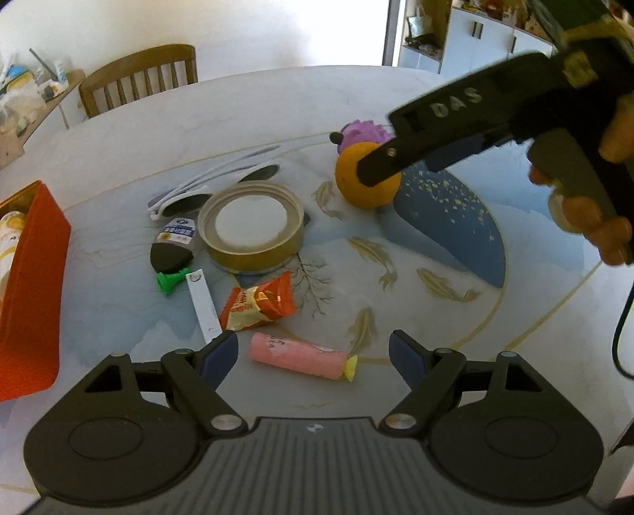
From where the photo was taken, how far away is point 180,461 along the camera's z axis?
4.4 cm

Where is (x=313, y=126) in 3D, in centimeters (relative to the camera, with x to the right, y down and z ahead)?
(0.0, -16.7, 33.4)

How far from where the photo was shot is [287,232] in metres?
0.20

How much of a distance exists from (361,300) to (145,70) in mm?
1119

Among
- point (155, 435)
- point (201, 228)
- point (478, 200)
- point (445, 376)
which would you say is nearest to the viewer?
point (155, 435)

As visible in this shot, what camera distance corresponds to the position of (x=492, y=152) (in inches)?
12.90

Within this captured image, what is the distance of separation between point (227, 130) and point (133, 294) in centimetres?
23.5

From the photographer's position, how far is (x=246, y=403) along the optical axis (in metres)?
0.15

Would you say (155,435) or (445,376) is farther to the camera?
(445,376)

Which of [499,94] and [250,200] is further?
[250,200]

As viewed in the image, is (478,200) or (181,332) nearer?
(181,332)

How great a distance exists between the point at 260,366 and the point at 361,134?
206 millimetres

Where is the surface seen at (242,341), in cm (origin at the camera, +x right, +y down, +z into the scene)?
(-4.2, 4.7, 17.1)

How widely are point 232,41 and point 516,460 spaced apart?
1264mm

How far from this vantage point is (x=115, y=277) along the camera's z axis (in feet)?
0.64

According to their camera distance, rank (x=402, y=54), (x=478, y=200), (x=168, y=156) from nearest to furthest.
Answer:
1. (x=478, y=200)
2. (x=168, y=156)
3. (x=402, y=54)

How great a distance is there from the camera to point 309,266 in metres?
0.21

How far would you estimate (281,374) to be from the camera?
0.16 meters

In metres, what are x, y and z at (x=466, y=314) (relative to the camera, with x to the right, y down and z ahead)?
(0.106, 0.035, 0.184)

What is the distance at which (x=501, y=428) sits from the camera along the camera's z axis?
4.8 centimetres

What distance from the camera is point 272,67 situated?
1015mm

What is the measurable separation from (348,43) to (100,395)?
142.0cm

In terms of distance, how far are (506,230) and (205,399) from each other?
27.8 centimetres
